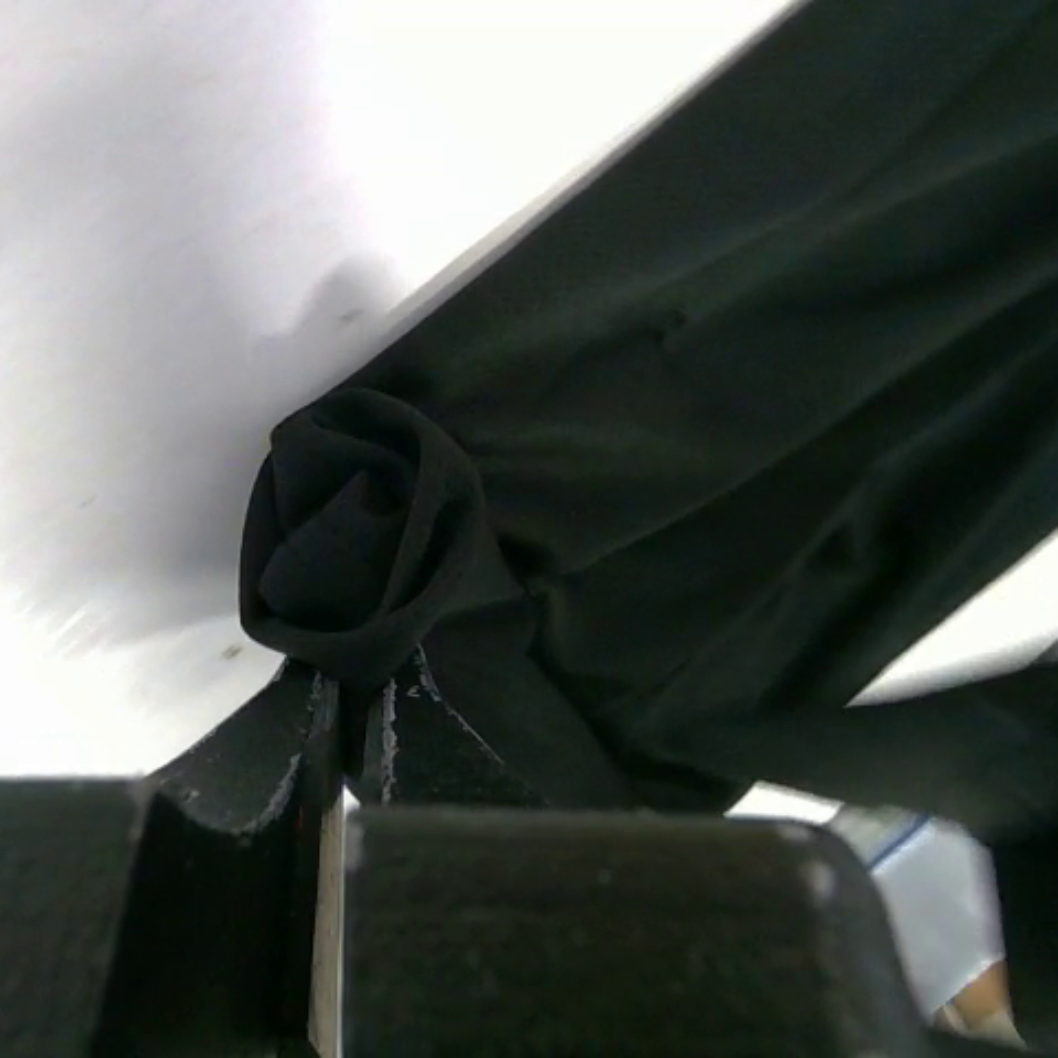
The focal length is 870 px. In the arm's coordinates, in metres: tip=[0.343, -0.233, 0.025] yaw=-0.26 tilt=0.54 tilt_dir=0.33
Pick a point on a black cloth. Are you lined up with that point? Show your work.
Black cloth: at (776, 391)
Spot straight below the gripper: (349, 606)
Offset right in the image ≈ 0.092 m
Offset up in the image ≈ 0.027 m
Image right, in the arm's axes = (cos(yaw), sin(yaw)) = (cos(-0.26), sin(-0.26)) = (0.966, -0.257)
Image up, in the arm's axes = (-sin(yaw), cos(yaw)) = (0.257, 0.966)
Move = offset right × image right + offset up × image up = 0.092 × (0.966, -0.257) + 0.027 × (0.257, 0.966) = (0.096, 0.002) m
Target = tip + move = (0.343, -0.233) + (0.096, 0.002) = (0.439, -0.231) m
Length of the move = √(0.096² + 0.002²) = 0.096 m
Lined up (within 0.02 m)? 0.096 ≥ 0.02, so no
